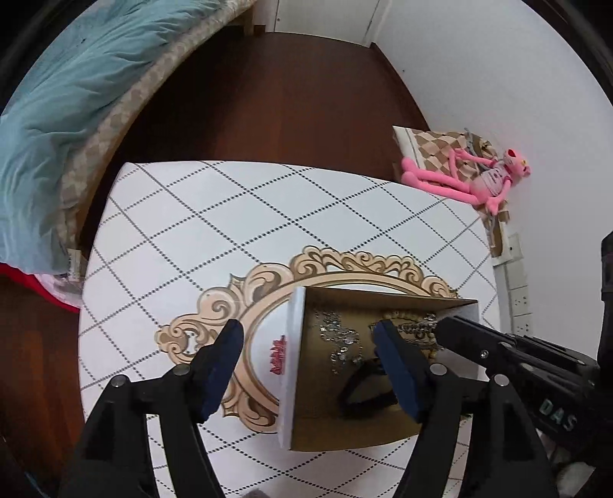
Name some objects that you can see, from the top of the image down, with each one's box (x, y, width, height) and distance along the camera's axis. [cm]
- brown checkered cushion: [411, 129, 82, 53], 65.8 cm
- pink panther plush toy: [401, 149, 130, 67], 54.1 cm
- open cardboard box: [278, 287, 209, 164], 19.0 cm
- silver chain jewelry: [315, 310, 48, 65], 22.1 cm

